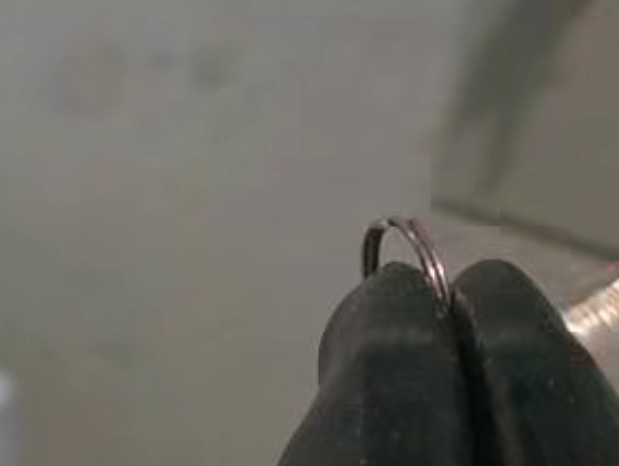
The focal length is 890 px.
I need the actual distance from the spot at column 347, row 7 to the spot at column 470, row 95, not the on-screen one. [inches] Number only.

2.9

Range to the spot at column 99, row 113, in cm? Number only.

52.0

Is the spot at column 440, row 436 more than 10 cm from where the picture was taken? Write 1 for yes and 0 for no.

0

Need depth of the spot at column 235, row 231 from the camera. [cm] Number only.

47.4

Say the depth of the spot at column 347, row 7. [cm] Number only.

40.0

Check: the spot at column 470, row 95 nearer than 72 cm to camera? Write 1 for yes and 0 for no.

1

